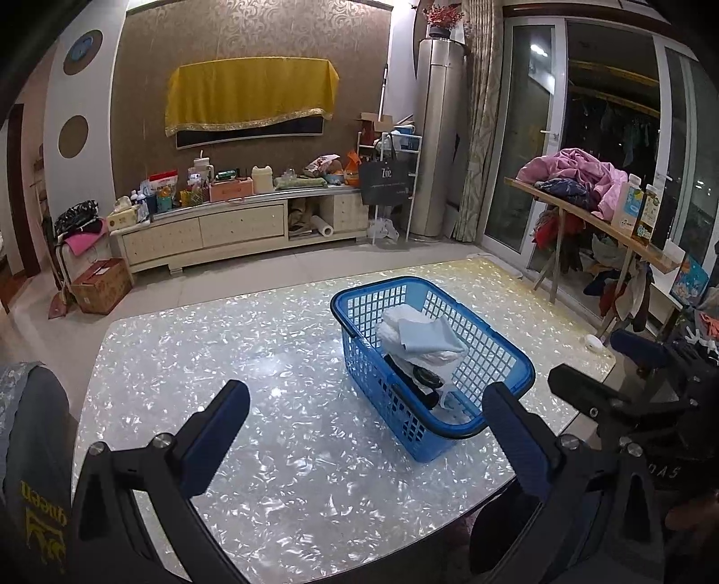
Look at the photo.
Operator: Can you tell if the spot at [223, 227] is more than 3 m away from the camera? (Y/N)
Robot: N
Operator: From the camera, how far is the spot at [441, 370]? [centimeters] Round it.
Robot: The camera is 36 cm from the spot at [441, 370].
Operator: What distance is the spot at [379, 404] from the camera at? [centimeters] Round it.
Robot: Somewhere near 37 cm.
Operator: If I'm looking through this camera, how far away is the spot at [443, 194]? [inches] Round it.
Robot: 84 in or so.
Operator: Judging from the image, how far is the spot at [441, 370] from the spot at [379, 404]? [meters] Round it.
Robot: Straight line: 0.10 m.
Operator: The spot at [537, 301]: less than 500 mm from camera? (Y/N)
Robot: N
